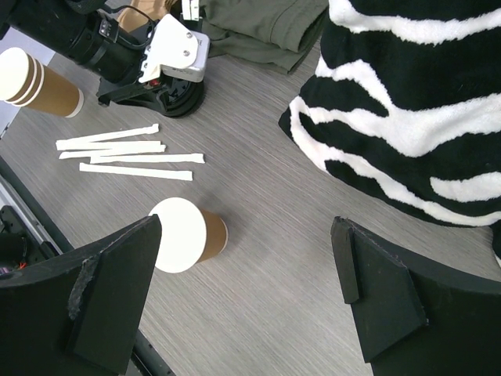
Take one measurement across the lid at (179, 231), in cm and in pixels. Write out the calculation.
Real span ≈ 8.6 cm
Opposite edges: (175, 197), (184, 270)
Apparent span = √((184 − 175)² + (270 − 197)²) = 74 px
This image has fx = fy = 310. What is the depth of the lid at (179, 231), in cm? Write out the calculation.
Depth = focal length × real span / apparent span = 310 × 8.6 / 74 = 36.0 cm
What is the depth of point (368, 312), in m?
0.108
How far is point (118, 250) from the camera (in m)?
0.104
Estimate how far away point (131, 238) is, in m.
0.115
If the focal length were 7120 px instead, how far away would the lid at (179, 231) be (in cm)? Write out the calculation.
Depth = focal length × real span / apparent span = 7120 × 8.6 / 74 = 827.5 cm
